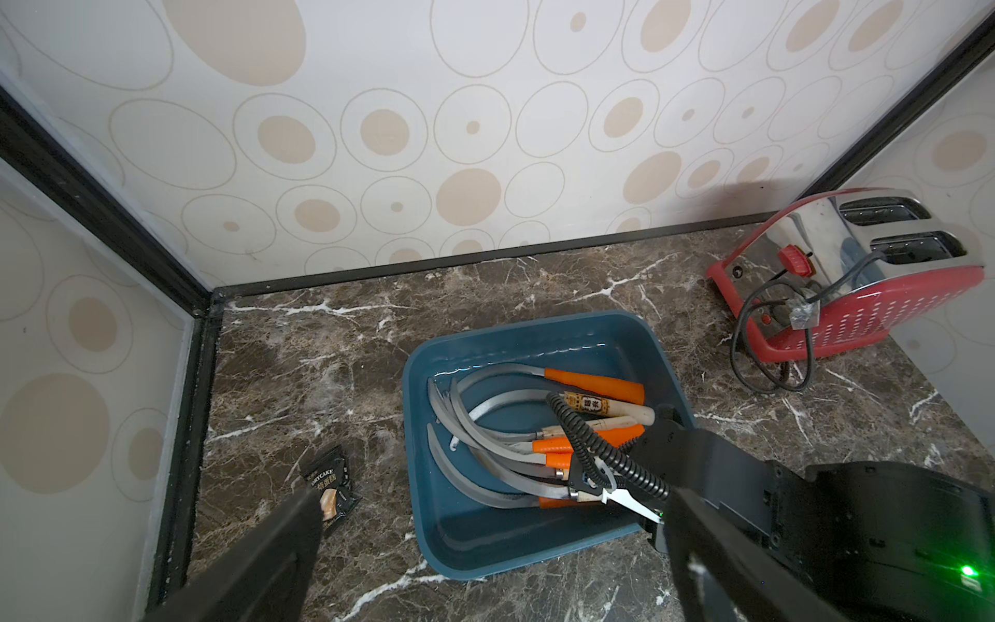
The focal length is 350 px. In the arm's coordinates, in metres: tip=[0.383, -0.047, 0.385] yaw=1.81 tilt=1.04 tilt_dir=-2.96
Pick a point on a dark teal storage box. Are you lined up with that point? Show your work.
Dark teal storage box: at (485, 527)
Spot straight below the gripper: (463, 537)
Offset right in the image ≈ 0.027 m
Offset up in the image ≈ 0.009 m
Image right, in the arm's axes = (cos(yaw), sin(yaw)) = (cos(1.81), sin(1.81)) = (-0.237, 0.972)
Image up, in the arm's axes = (-sin(yaw), cos(yaw)) = (-0.972, -0.237)
Move = offset right * image right + offset up * image up = 0.027 * (-0.237, 0.972) + 0.009 * (-0.972, -0.237) = (-0.015, 0.024) m
Goal = tip + move = (0.383, -0.047) + (-0.015, 0.024) = (0.368, -0.023) m
Length of the move = sqrt((-0.015)^2 + 0.024^2) = 0.028 m
Lined up (within 0.02 m)? 0.028 >= 0.02, so no
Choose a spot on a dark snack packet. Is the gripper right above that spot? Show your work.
Dark snack packet: at (329, 485)
Spot straight below the gripper: (463, 537)
Offset right in the image ≈ -0.156 m
Offset up in the image ≈ 0.047 m
Image right, in the arm's axes = (cos(yaw), sin(yaw)) = (cos(1.81), sin(1.81)) = (-0.237, 0.972)
Image up, in the arm's axes = (-sin(yaw), cos(yaw)) = (-0.972, -0.237)
Move = offset right * image right + offset up * image up = -0.156 * (-0.237, 0.972) + 0.047 * (-0.972, -0.237) = (-0.009, -0.163) m
Goal = tip + move = (0.383, -0.047) + (-0.009, -0.163) = (0.374, -0.210) m
Length of the move = sqrt((-0.009)^2 + (-0.163)^2) = 0.163 m
Lined up (within 0.02 m)? 0.163 >= 0.02, so no
